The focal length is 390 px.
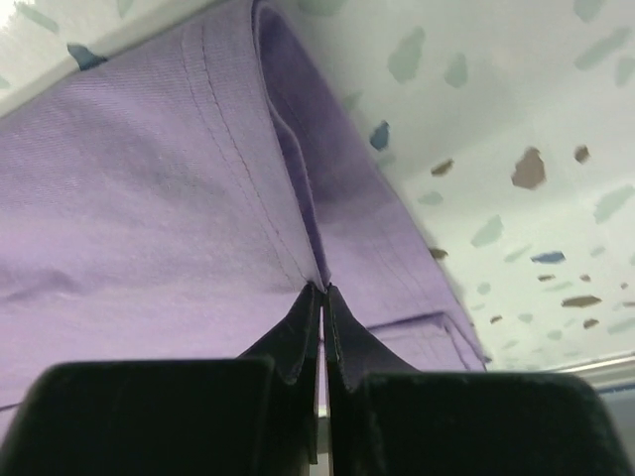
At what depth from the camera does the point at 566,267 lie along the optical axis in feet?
0.638

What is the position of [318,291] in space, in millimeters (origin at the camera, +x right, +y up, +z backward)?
(-2, -16, -134)

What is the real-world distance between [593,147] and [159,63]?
0.146 m

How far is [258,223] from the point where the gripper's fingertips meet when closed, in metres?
0.039

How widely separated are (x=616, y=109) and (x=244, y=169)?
4.94 inches

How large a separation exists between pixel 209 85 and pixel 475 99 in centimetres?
8.2

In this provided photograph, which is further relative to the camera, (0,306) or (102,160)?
(0,306)

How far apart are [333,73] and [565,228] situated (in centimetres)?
12.6

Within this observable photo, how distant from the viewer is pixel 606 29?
10.7 cm

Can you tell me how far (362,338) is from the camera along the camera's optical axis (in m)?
0.091

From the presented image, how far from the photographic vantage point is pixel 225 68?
0.108 meters

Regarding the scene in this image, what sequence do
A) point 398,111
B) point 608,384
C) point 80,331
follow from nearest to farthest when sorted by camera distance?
1. point 398,111
2. point 80,331
3. point 608,384

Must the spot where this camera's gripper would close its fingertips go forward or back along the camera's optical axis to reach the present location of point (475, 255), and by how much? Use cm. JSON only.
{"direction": "forward", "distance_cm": 3.5}

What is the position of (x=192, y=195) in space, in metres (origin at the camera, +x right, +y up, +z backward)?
(-0.051, 0.019, -0.150)

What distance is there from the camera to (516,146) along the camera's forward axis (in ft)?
0.447

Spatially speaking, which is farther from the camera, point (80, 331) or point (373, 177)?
point (80, 331)

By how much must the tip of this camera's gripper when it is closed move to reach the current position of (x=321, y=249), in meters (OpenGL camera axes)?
(0.000, 0.016, -0.015)

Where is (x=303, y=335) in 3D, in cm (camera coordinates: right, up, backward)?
(-0.5, -2.2, -9.2)

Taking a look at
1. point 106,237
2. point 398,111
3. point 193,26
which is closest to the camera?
point 193,26

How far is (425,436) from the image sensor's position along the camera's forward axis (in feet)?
0.098

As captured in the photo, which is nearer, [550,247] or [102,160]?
[102,160]

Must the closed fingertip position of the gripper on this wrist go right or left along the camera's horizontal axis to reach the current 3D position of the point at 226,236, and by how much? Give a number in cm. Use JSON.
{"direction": "left", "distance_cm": 4.1}

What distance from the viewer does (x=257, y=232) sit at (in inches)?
6.49

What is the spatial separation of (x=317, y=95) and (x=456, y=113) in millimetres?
46

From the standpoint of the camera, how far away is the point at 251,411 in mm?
32

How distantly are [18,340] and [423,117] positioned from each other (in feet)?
0.895

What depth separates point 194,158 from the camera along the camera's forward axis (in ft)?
0.447
